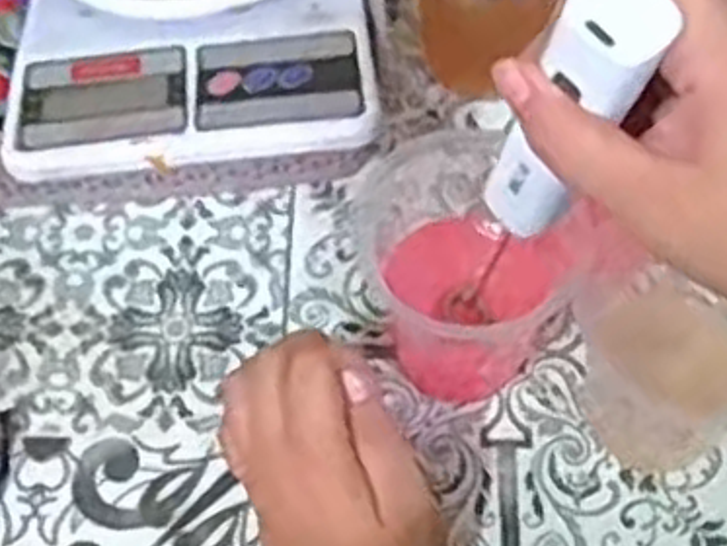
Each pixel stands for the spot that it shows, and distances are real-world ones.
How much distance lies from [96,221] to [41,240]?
0.03 m

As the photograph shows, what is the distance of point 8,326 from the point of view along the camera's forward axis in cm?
56.0

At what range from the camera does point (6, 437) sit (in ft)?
1.75

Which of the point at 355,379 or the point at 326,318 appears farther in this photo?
the point at 326,318

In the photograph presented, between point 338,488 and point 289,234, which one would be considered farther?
point 289,234

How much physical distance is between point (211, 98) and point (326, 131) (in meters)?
0.05

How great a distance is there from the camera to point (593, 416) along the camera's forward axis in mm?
530

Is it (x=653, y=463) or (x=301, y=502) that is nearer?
(x=301, y=502)

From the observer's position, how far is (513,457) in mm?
523

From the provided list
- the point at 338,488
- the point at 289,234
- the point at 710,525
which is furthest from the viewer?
the point at 289,234

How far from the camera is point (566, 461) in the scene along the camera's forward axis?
1.711 ft

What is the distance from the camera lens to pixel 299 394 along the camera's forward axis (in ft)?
1.49

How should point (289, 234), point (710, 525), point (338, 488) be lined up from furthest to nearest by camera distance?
point (289, 234) > point (710, 525) > point (338, 488)

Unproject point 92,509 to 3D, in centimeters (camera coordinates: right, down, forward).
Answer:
(-11.4, 9.9, 52.1)

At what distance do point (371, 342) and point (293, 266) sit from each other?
5.4cm

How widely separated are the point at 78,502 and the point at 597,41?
321 millimetres

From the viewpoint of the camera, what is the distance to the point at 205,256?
575 mm

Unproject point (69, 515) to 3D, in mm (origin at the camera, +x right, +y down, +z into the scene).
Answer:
(-123, 101, 519)

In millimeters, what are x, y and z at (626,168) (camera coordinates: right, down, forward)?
(72, -28, 327)

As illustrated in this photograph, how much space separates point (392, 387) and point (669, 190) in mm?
237

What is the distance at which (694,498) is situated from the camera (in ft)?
1.68

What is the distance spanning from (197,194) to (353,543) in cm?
20.8

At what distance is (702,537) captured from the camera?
1.662ft
